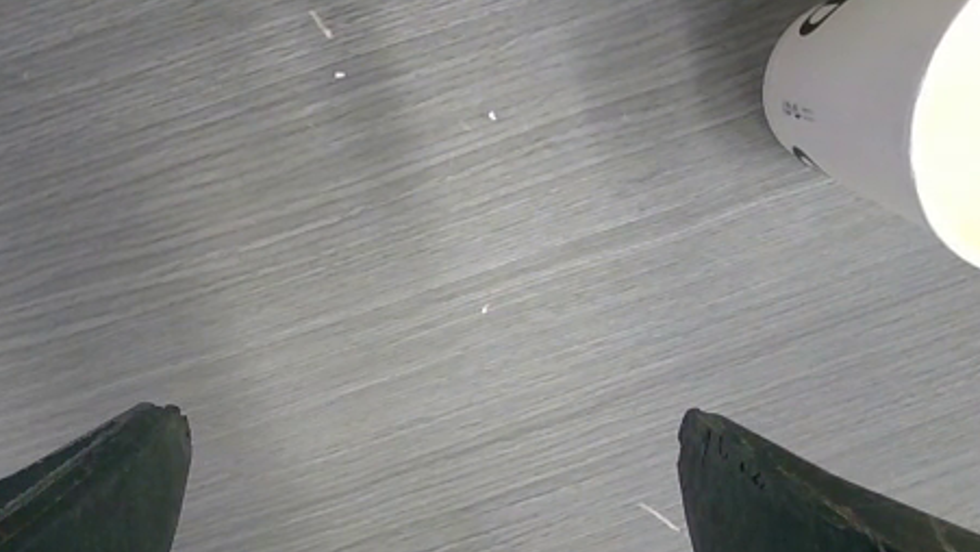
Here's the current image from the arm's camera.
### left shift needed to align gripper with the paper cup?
no

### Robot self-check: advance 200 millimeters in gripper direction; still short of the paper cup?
no

